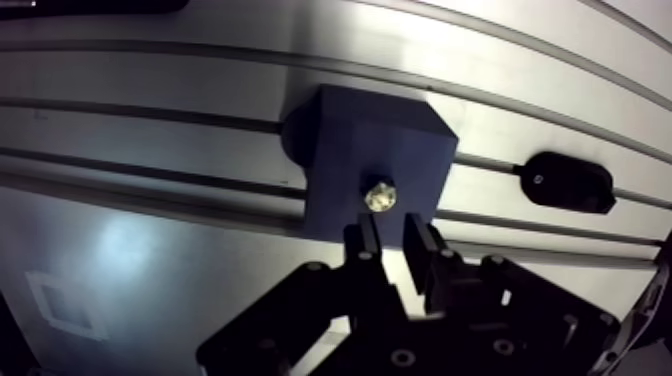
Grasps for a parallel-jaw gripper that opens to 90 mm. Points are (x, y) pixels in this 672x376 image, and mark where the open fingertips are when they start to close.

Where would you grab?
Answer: [[560, 214], [581, 151]]

